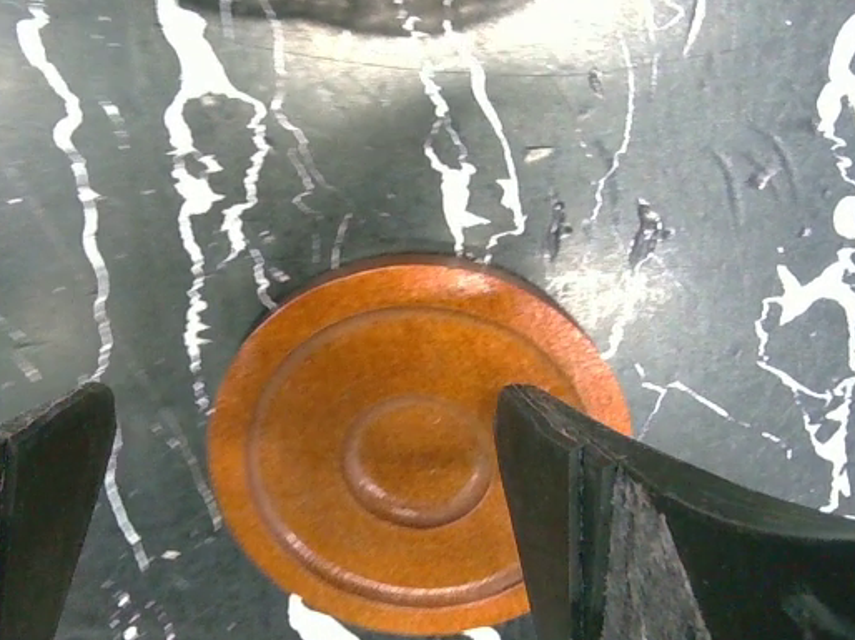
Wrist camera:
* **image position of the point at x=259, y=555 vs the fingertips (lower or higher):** lower
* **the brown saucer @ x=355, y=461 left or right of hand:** right
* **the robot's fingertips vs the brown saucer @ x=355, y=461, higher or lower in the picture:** higher
